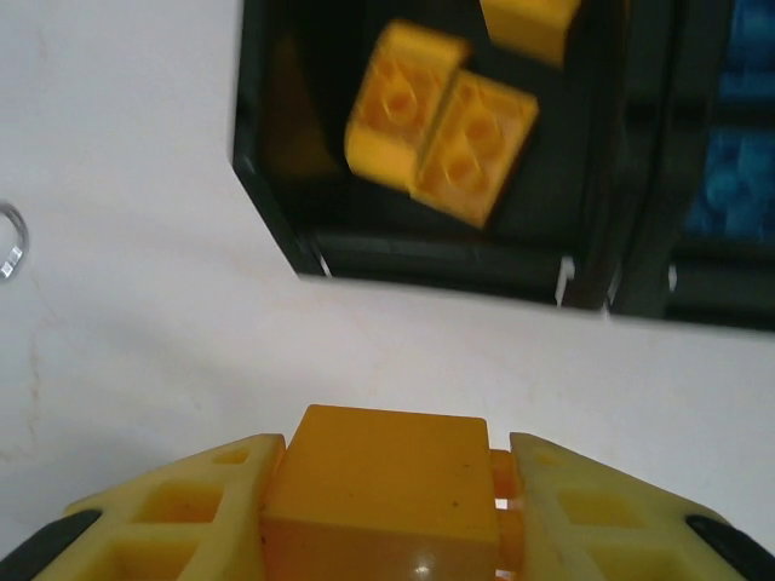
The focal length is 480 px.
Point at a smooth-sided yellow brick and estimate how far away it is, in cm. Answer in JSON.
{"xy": [380, 495], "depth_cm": 7.4}
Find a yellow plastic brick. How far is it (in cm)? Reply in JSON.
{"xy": [488, 118], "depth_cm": 17.8}
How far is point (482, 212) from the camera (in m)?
0.181
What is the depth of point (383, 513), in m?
0.071
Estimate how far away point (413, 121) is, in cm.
18.5
